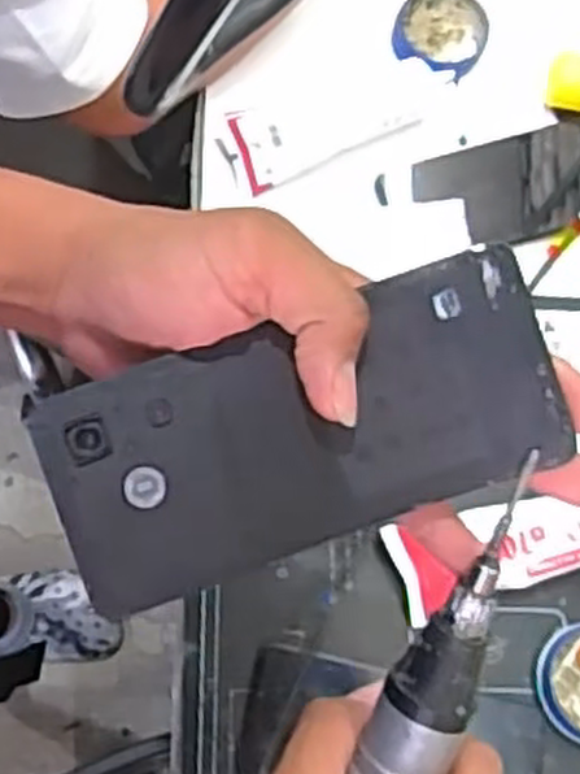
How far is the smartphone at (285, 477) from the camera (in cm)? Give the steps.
Edges: (56, 512), (545, 338)
Real size across the line of sight: about 16.3 cm
Apparent size = sqrt((545 - 56)^2 + (512 - 338)^2) = 519 px
Focal length: about 1010 px
Distance from the camera = focal length * real size / apparent size = 1010 * 16.3 / 519 = 31.7 cm
